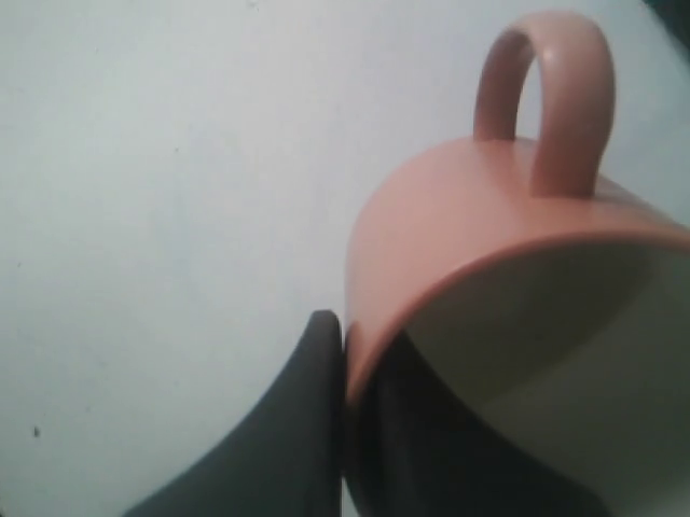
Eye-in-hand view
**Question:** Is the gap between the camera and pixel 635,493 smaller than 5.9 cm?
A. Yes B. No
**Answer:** B.

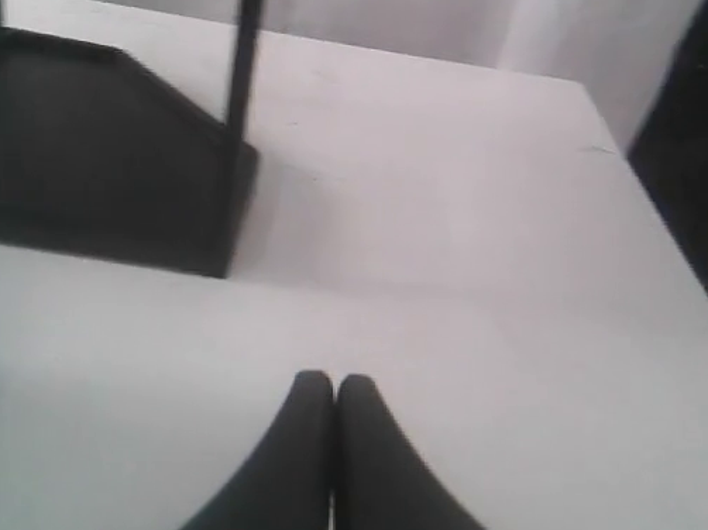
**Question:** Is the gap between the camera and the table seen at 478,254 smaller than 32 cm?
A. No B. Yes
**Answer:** A.

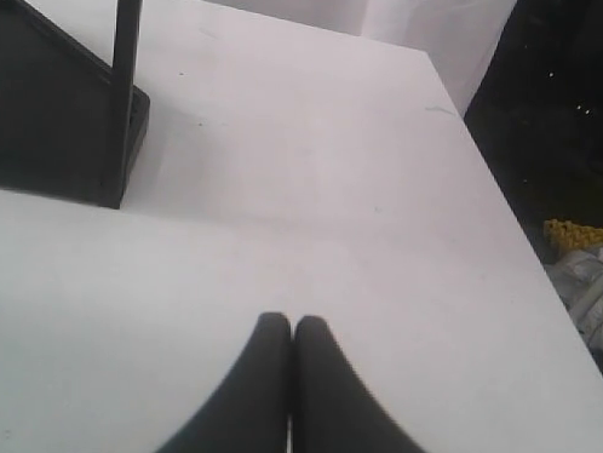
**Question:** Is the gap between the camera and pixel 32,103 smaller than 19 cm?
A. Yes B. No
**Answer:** B.

